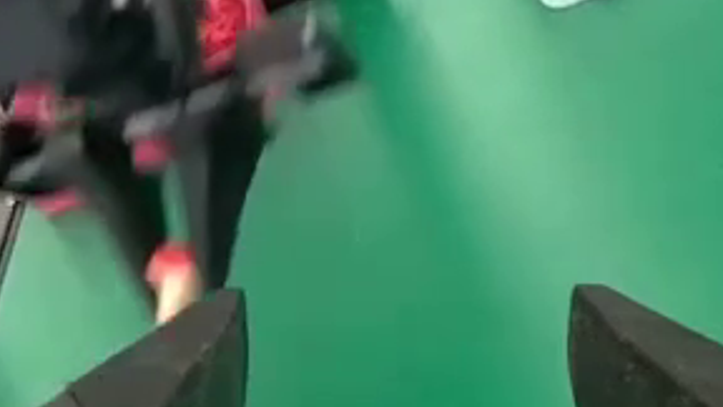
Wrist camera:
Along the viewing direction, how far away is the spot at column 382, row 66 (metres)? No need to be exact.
Maybe 0.66 metres.

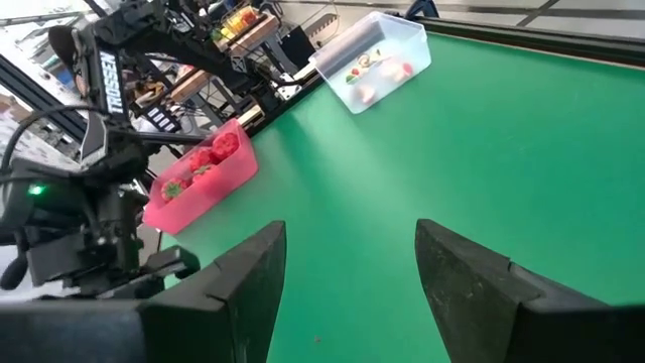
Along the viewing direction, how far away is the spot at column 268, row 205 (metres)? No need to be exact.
Maybe 0.58 metres.

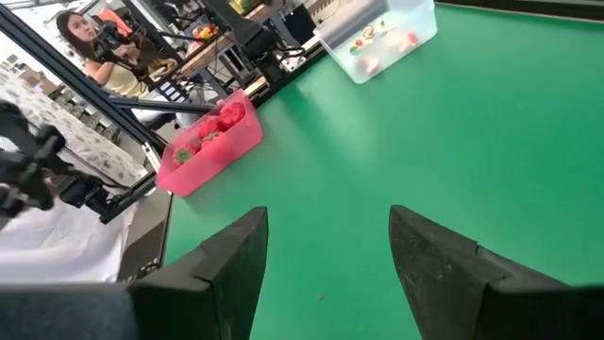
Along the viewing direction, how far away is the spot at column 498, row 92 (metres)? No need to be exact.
Maybe 0.39 metres.

